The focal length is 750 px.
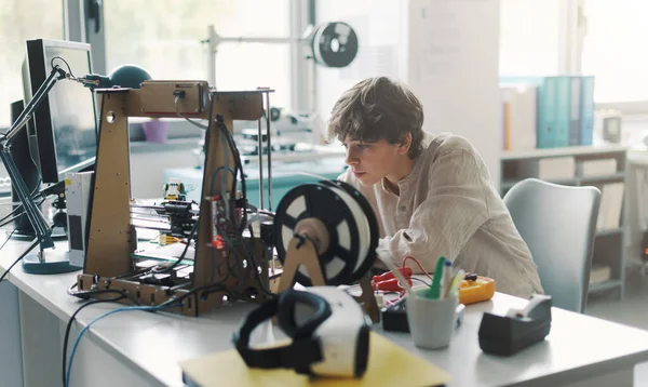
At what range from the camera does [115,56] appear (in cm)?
335

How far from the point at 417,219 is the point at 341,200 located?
1.72 feet

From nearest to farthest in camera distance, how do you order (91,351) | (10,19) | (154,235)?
1. (91,351)
2. (154,235)
3. (10,19)

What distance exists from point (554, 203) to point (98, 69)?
2139mm

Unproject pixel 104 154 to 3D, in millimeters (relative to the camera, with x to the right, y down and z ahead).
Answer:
(-461, -83, 1564)

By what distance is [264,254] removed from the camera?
1.45 m

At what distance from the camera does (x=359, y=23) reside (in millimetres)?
3584

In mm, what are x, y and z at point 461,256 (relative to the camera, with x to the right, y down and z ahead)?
(339, 156, 1835)

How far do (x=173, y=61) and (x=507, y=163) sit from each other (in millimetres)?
1753

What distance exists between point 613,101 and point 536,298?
3.77m

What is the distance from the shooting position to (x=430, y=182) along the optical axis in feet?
5.95

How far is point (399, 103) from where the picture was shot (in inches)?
71.6

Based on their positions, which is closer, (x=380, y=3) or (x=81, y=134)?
(x=81, y=134)

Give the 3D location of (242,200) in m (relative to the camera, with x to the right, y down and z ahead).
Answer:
(-0.16, 0.01, 1.45)

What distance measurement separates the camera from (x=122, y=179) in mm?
1609

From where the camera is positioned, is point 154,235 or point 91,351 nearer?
point 91,351

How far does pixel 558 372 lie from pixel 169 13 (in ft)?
9.25

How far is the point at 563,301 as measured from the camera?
190 cm

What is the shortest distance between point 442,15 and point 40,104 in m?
2.10

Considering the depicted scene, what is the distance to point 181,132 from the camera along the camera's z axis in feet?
11.6

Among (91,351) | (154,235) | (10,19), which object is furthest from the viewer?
(10,19)

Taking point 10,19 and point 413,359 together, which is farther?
point 10,19

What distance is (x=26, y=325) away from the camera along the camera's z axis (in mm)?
2104
